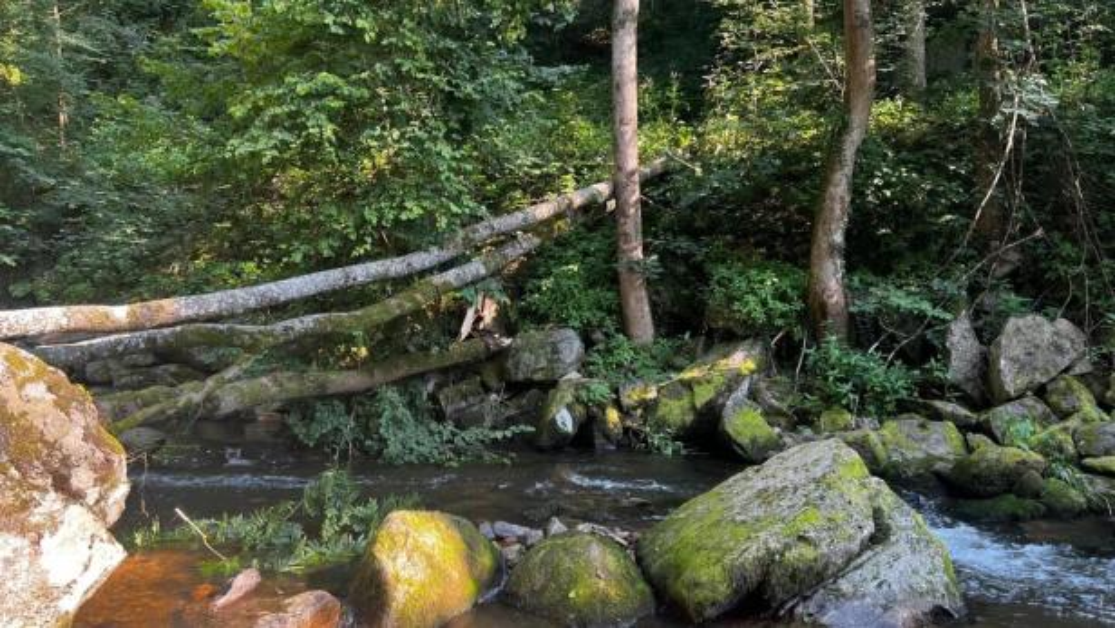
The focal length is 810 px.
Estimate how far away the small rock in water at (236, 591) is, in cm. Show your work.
Edge pixels: (210, 607), (259, 570)
Physical span ≈ 40.5 cm
Span in the image = √((259 − 210)² + (607 − 570)²) = 61 px
Depth = focal length × physical span / span in the image = 810 × 40.5 / 61 = 537.8 cm
